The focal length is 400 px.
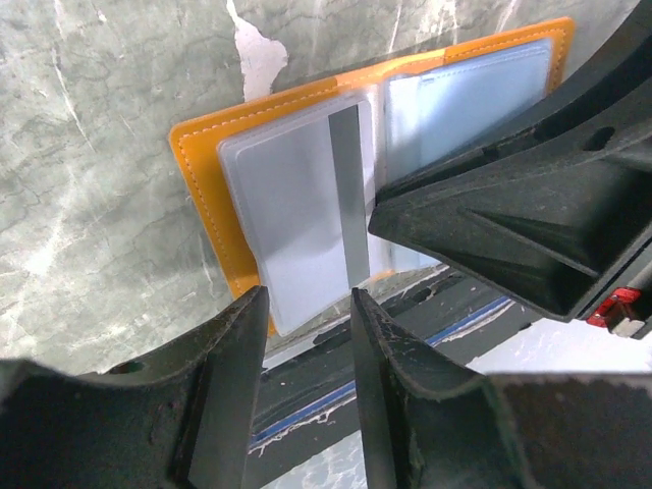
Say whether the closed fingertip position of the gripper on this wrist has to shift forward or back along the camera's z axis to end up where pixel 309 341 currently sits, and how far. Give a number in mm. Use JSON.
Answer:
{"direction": "forward", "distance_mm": 59}

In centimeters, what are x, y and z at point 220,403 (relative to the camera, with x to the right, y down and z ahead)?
(-2.2, 3.3, 8.4)

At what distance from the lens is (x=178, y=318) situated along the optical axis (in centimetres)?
16.4

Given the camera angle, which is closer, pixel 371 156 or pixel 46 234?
pixel 46 234

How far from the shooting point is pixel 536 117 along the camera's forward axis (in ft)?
0.457

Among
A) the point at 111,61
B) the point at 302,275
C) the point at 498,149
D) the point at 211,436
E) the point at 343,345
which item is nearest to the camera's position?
the point at 211,436

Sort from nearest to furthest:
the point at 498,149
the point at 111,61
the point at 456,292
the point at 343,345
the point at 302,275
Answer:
the point at 111,61 → the point at 498,149 → the point at 302,275 → the point at 343,345 → the point at 456,292

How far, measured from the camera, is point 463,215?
5.63 inches

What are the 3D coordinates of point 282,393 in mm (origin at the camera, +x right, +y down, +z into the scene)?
(-24, 82, 224)

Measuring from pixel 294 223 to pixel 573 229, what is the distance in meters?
0.097

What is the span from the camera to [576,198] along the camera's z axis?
0.417 feet

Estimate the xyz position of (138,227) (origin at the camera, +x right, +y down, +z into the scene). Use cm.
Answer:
(-6.4, -0.7, 13.5)

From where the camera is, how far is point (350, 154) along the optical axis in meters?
0.149

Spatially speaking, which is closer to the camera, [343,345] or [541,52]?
[541,52]

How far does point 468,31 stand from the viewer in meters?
0.150

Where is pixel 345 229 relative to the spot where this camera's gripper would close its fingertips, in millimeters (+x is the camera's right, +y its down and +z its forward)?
(7, -26, 18)

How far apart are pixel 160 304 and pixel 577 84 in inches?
6.72

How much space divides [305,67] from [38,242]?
10.1cm

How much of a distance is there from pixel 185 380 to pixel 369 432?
0.163 ft

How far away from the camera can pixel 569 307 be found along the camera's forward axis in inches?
5.49

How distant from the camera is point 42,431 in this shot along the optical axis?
36 mm

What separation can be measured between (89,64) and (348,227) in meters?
0.104

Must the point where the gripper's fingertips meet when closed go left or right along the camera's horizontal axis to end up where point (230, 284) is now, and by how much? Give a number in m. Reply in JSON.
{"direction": "left", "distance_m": 0.040}

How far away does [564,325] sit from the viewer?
1.150 feet

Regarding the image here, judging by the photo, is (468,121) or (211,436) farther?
(468,121)

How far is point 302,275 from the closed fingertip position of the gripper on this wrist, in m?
0.022
